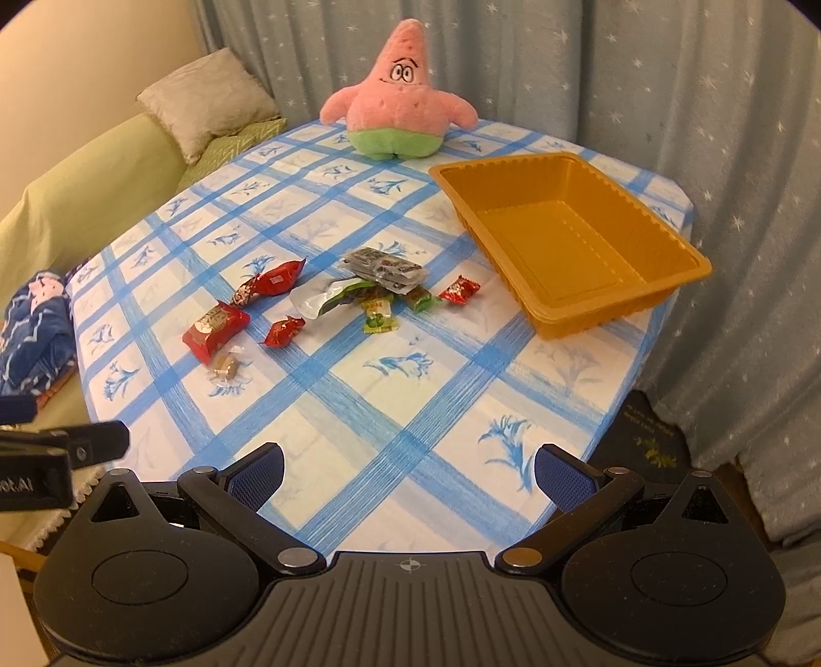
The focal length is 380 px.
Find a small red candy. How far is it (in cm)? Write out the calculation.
Position in the image: (282, 331)
Edge pixels: (268, 347), (296, 317)
Size in pixels = sqrt((296 - 268)**2 + (347 - 317)**2) = 41 px
True size ~ 3.9 cm
Distance = focal length * true size / size in pixels = 380 * 3.9 / 41 = 36.1 cm
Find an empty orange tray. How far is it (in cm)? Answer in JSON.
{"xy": [667, 246], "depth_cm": 32.2}
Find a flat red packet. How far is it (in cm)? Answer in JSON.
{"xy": [215, 327], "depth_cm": 34.4}
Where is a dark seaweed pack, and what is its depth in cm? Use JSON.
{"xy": [387, 269], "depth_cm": 34.6}
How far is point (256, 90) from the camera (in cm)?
112.8
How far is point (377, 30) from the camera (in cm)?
72.1
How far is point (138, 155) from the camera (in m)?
1.00
